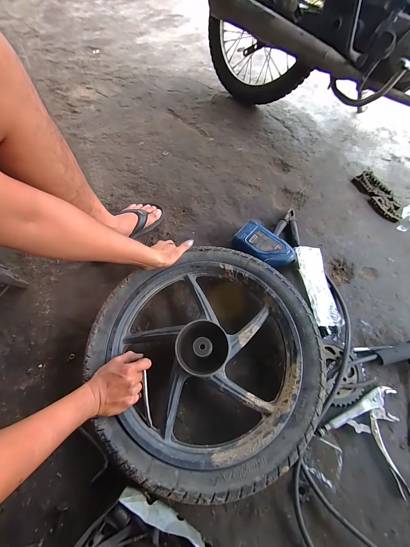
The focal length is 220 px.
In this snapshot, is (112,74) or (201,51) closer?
(112,74)

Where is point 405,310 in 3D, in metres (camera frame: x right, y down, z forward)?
(0.590, 0.111, 0.661)

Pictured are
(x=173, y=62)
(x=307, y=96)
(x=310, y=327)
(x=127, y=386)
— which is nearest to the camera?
(x=127, y=386)

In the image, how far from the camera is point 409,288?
0.70 meters

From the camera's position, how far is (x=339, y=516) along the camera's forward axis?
43.8cm

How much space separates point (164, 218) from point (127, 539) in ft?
2.59

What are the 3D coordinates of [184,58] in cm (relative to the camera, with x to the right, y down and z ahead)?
(-12.4, -128.1, 135.1)

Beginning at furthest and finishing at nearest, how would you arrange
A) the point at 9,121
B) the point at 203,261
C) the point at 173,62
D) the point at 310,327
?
the point at 173,62
the point at 203,261
the point at 310,327
the point at 9,121

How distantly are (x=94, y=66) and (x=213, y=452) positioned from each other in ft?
6.18

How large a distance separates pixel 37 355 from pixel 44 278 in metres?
0.22

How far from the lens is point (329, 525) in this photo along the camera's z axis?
17.48 inches

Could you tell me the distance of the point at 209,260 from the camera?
62.4 cm

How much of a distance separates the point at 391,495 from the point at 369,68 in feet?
3.85

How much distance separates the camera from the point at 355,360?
0.58m

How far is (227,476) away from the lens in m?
0.42

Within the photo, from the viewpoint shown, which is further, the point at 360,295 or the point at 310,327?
the point at 360,295

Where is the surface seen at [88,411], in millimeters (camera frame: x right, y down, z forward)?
(-224, 264, 423)

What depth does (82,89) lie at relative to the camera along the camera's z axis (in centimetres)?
116.0

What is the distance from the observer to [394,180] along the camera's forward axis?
91.2 cm

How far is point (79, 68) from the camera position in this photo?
1.27m

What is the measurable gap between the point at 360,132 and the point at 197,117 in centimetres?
76.2

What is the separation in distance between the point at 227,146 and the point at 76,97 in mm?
825
